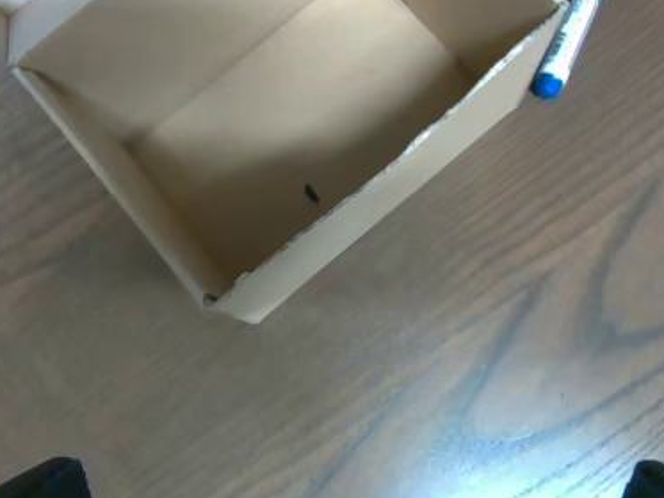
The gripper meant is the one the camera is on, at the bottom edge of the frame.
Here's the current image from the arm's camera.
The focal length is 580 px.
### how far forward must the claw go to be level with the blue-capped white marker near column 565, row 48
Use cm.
27.2 centimeters.

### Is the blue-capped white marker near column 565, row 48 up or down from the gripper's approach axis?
It's up in the gripper's frame.

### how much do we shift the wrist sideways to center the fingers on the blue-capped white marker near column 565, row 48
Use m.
Approximately 0.119 meters to the right.

